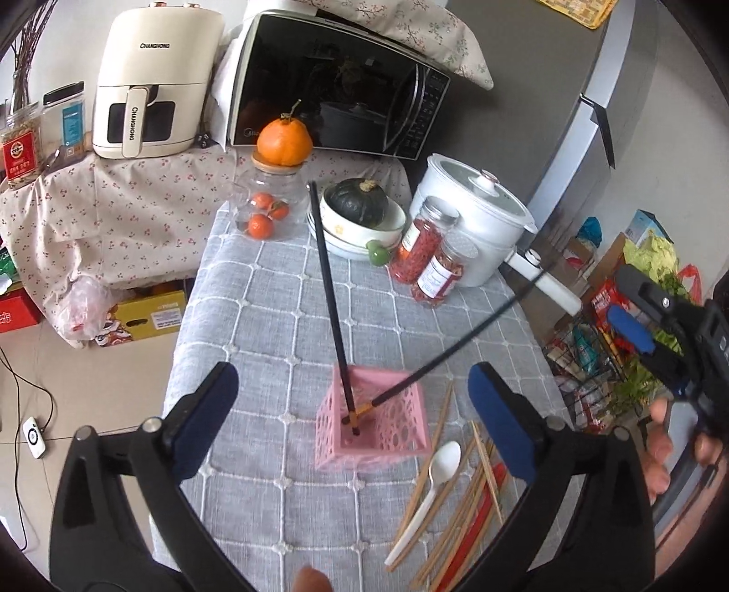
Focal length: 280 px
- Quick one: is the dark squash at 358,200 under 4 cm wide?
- no
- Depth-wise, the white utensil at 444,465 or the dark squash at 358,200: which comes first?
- the white utensil
